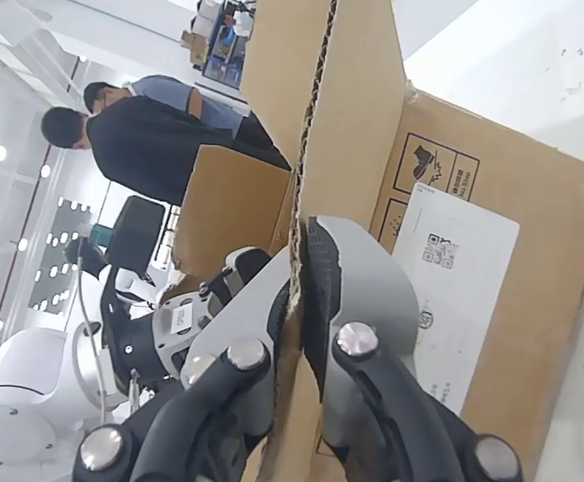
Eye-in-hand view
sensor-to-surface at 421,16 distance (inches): 90.6
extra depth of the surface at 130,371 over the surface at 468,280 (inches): 4.0
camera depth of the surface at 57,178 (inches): 251.4
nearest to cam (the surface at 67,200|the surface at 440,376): surface at 440,376
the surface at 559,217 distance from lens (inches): 8.7
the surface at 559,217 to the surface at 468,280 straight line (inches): 2.8
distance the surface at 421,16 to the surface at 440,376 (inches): 102.3
